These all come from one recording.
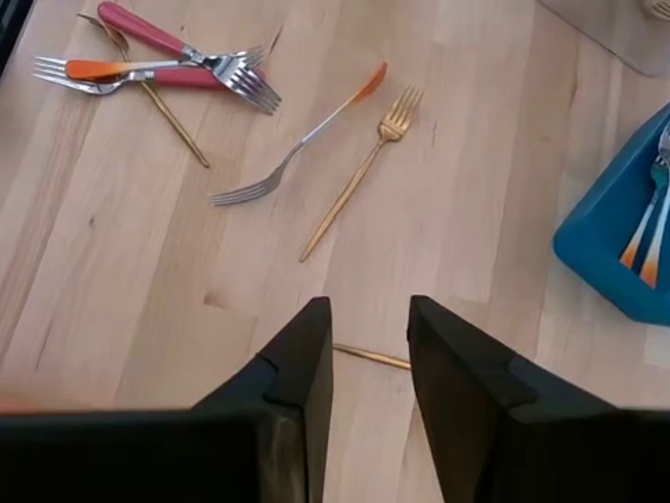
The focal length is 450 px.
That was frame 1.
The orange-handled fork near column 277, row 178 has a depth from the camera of 39.7 centimetres.
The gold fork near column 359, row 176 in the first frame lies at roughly 40.1 centimetres from the camera.
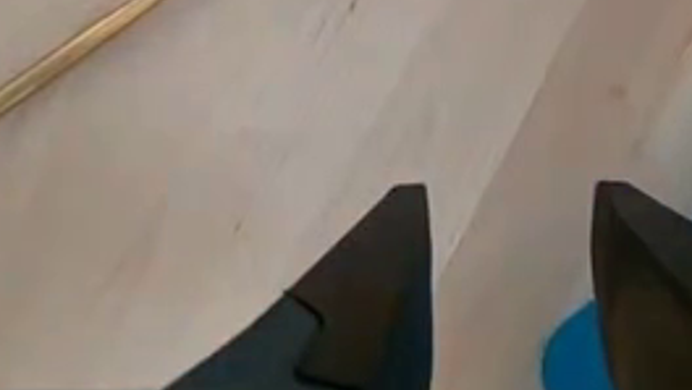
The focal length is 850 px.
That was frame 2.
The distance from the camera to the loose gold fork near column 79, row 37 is 25.0 centimetres.
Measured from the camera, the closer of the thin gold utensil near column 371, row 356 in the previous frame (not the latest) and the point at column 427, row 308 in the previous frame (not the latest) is the point at column 427, row 308 in the previous frame (not the latest).
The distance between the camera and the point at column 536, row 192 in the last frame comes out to 30.0 centimetres.
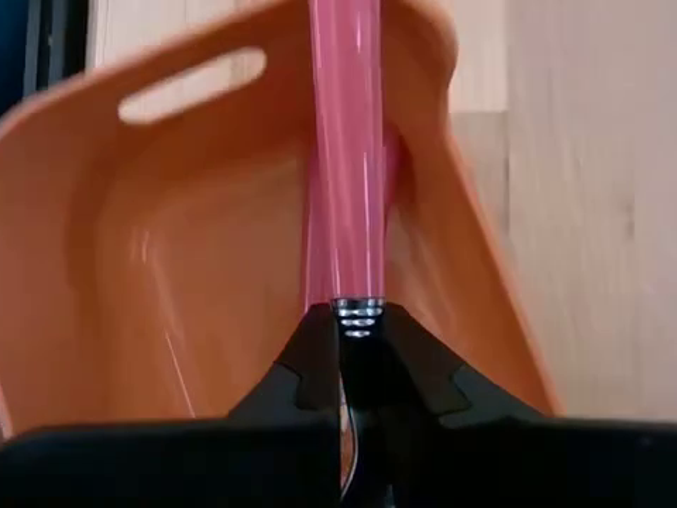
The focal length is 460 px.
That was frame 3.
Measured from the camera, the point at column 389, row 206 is 18.6 centimetres away.
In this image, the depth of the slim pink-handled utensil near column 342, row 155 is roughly 9.5 centimetres.
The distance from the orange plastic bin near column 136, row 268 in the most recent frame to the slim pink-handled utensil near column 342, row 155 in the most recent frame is 13.2 centimetres.
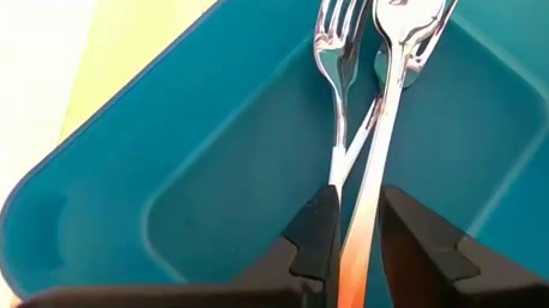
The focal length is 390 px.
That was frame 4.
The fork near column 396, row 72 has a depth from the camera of 13.4 centimetres.
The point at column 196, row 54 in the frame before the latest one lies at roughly 12.1 centimetres from the camera.
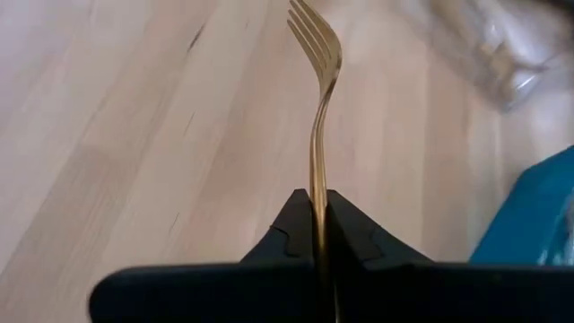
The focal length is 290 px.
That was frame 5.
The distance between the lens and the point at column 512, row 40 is 35.8 centimetres.
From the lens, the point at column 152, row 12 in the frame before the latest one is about 17.6 centimetres away.
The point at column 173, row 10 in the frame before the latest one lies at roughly 17.6 centimetres from the camera.
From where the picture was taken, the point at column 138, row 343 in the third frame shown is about 18.4 centimetres away.
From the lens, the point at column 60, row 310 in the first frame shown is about 36.3 centimetres away.
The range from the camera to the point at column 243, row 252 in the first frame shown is 38.3 centimetres.
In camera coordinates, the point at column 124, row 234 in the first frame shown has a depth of 37.9 centimetres.
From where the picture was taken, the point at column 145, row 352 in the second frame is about 26.2 centimetres away.
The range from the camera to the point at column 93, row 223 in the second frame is 25.6 centimetres.
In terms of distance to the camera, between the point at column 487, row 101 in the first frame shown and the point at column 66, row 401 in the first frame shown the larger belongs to the point at column 487, row 101 in the first frame shown.
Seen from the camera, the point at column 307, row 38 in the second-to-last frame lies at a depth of 16.6 centimetres.
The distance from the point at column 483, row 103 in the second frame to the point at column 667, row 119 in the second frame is 8.0 centimetres.
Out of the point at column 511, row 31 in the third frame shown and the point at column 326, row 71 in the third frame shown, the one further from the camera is the point at column 511, row 31 in the third frame shown.
